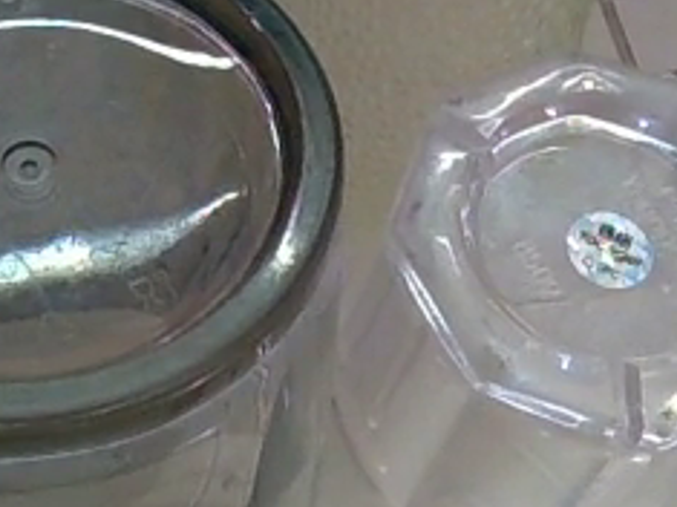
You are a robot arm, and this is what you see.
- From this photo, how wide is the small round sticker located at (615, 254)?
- The true width of the small round sticker located at (615, 254) is 1.3 centimetres.
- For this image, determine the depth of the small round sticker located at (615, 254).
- Looking through the camera, the small round sticker located at (615, 254) is about 17.0 centimetres away.
